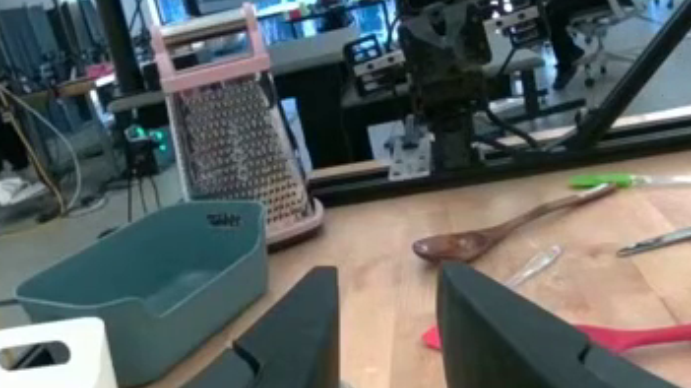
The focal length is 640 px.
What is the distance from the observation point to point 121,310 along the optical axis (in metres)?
0.45

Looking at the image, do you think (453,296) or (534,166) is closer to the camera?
(453,296)

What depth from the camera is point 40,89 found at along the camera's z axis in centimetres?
442.9

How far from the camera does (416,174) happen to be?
30.60 inches

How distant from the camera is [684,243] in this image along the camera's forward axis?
522mm

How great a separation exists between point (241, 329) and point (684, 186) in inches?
17.42

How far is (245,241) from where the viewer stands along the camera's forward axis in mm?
623

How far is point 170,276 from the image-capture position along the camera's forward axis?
651mm

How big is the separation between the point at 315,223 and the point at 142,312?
27.0 centimetres

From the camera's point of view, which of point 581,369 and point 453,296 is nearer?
point 581,369

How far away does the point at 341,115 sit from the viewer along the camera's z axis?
114.8cm

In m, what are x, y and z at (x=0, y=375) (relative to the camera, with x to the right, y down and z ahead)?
(-0.247, 0.130, 0.449)

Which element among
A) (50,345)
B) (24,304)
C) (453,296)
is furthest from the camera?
(24,304)

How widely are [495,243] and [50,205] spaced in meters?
4.64

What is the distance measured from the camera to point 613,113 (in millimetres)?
718

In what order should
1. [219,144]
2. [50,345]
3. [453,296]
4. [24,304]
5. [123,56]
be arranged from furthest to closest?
1. [123,56]
2. [219,144]
3. [24,304]
4. [50,345]
5. [453,296]

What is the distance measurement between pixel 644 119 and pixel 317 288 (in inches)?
31.45

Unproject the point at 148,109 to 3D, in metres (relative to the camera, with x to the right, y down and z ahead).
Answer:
(-0.367, -0.158, 1.171)

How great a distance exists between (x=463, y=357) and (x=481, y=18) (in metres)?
0.52

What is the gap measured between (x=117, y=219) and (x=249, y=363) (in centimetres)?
415.4

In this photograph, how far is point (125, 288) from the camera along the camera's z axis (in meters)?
0.61

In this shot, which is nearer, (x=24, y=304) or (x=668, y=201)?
(x=24, y=304)

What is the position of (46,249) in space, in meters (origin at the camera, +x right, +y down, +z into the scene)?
(-1.766, 0.325, 3.699)
